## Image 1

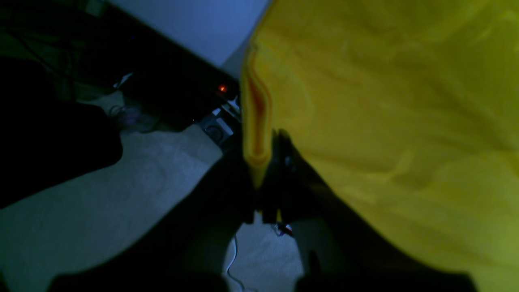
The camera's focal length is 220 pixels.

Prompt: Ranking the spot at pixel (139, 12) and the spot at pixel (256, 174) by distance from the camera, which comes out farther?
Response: the spot at pixel (139, 12)

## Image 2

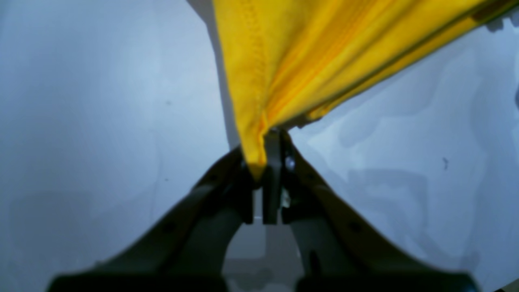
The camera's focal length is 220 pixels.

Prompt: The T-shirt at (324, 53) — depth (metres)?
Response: 0.104 meters

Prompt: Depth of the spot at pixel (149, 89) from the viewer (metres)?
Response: 0.124 meters

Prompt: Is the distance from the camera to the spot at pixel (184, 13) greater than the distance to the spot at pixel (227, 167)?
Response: yes

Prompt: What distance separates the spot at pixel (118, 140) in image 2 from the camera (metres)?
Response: 0.128 meters

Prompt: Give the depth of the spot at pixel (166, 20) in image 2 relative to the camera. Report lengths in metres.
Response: 0.119 meters

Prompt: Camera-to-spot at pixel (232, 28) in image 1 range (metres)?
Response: 0.133 meters

